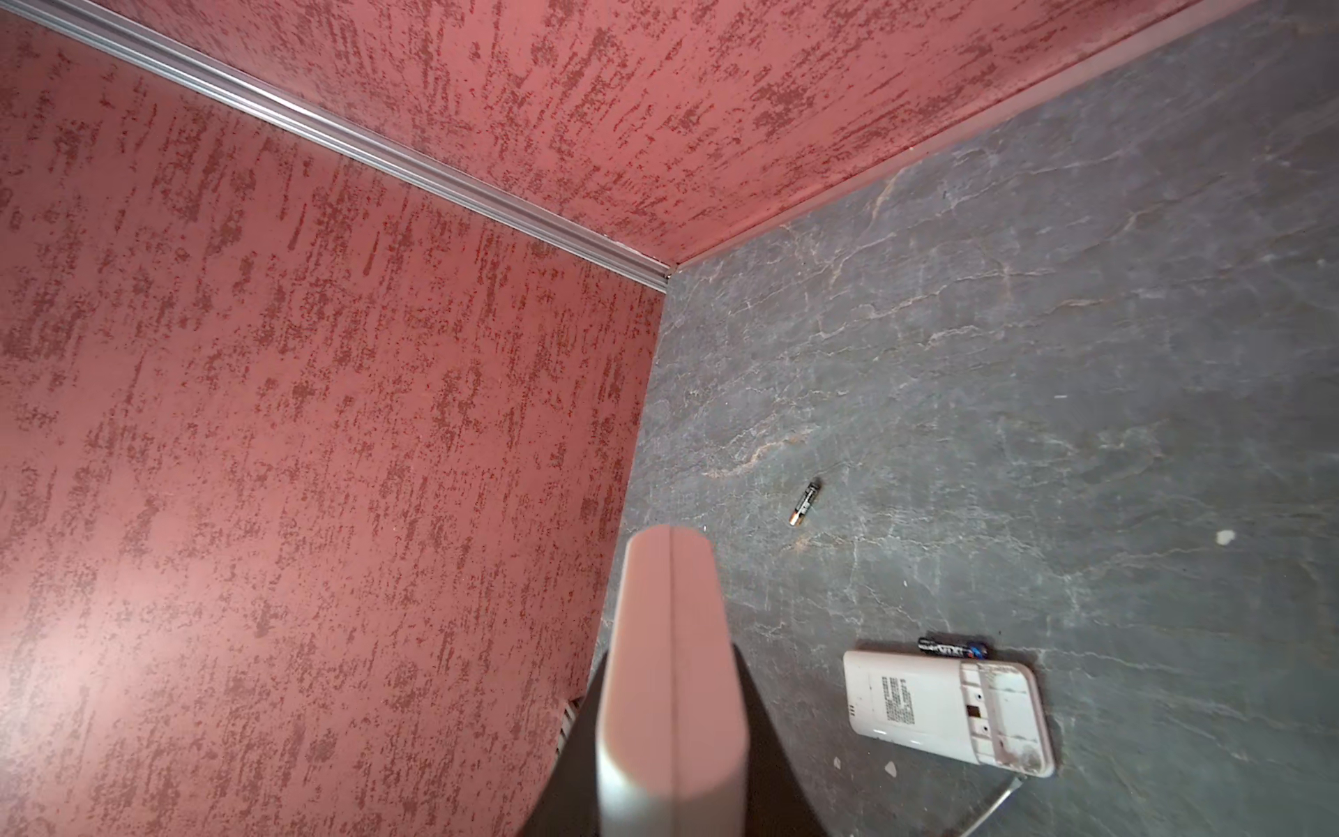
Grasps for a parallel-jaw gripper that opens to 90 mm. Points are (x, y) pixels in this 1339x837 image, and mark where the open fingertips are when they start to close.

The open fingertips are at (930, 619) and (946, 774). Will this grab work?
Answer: Yes

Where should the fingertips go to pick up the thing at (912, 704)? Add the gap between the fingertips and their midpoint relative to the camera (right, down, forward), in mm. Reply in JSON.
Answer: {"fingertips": [[925, 620], [945, 772]], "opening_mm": 86, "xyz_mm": [187, 184, 322]}

